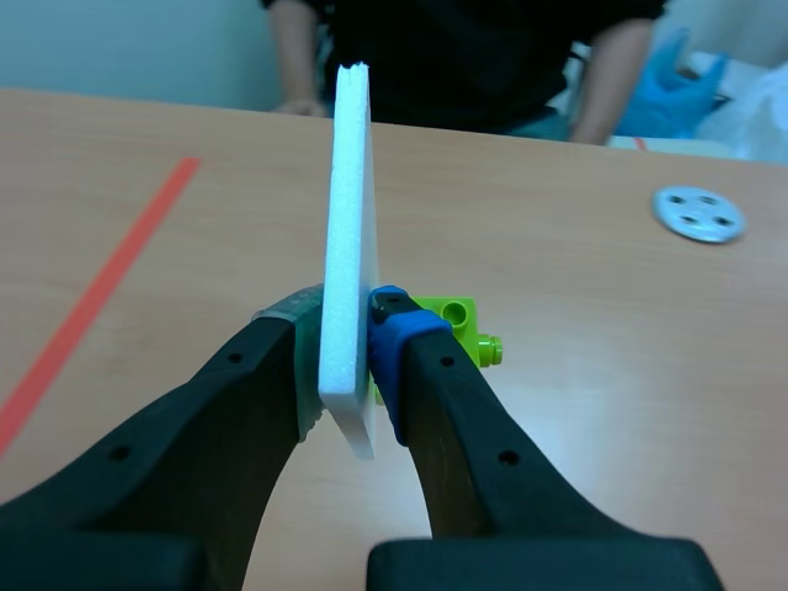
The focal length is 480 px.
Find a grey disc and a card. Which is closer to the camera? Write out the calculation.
Grey disc: pixel (698, 213), depth ≈ 44.8 cm
Card: pixel (347, 246), depth ≈ 10.2 cm
Comparison: 10.2 < 44.8
Answer: card
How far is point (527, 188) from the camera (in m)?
0.477
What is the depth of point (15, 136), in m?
0.468
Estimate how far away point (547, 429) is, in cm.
31.3
